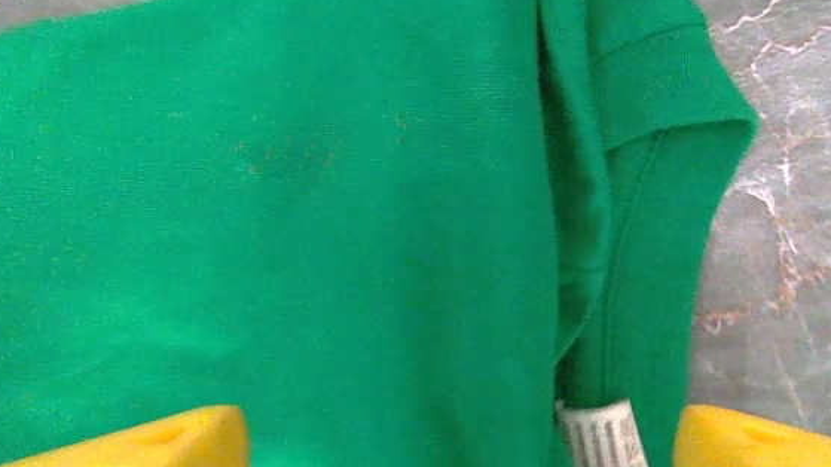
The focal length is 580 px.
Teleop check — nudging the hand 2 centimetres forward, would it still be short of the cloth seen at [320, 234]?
Yes
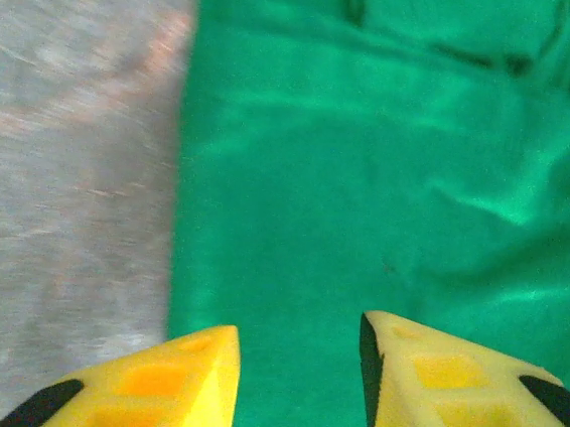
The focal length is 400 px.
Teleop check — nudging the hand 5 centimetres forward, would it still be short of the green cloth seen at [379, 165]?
Yes
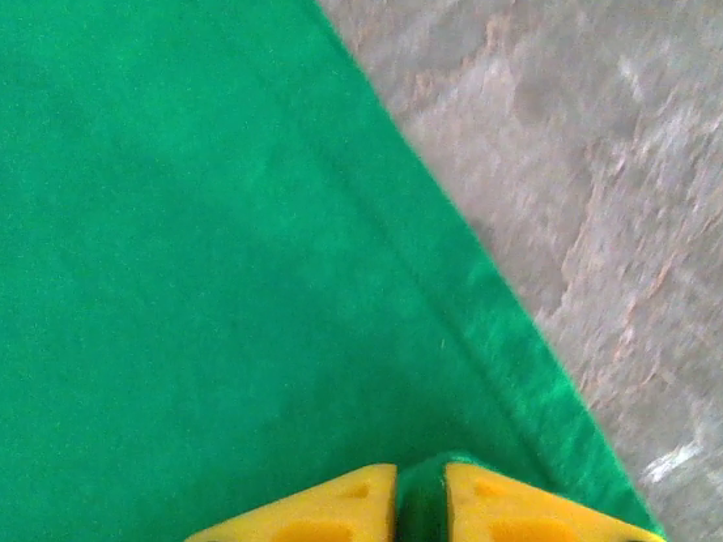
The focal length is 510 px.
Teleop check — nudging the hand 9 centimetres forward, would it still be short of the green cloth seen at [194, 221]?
No
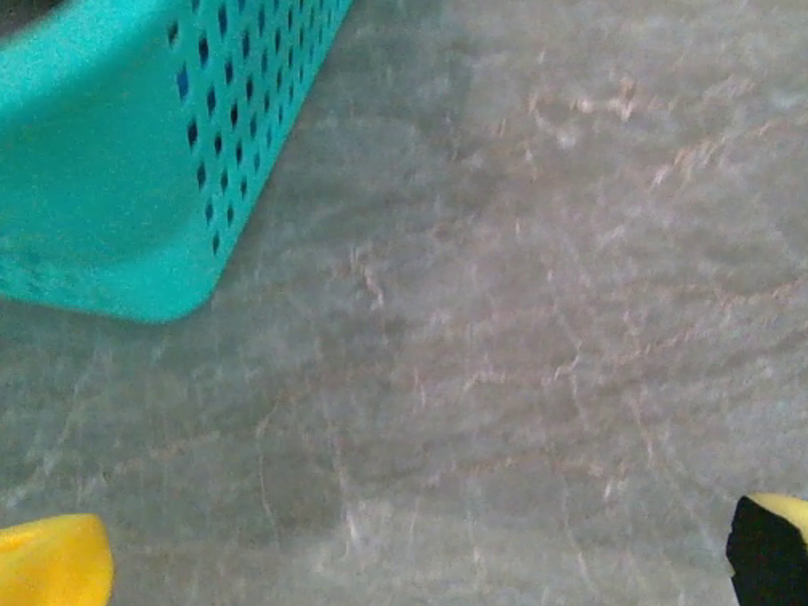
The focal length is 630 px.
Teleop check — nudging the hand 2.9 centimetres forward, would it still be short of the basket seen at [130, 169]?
Yes
